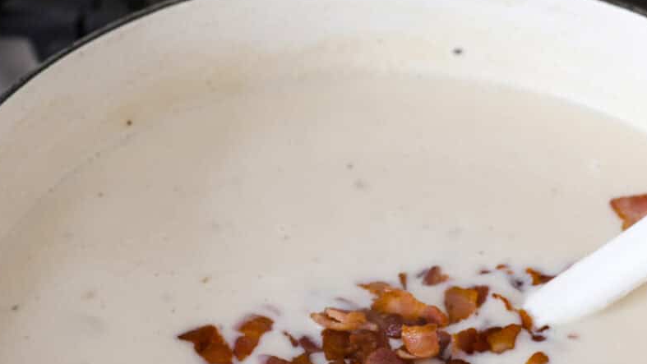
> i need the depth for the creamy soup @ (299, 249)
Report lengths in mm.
Somewhere near 615 mm.
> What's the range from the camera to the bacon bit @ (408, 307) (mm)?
About 582 mm.
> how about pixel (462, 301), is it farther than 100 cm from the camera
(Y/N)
N
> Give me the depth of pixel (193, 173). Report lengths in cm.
It's about 64.5 cm away.
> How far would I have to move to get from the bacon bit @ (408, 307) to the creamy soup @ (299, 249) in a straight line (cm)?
Roughly 5.2 cm in a straight line.
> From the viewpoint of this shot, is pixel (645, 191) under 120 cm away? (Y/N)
Y
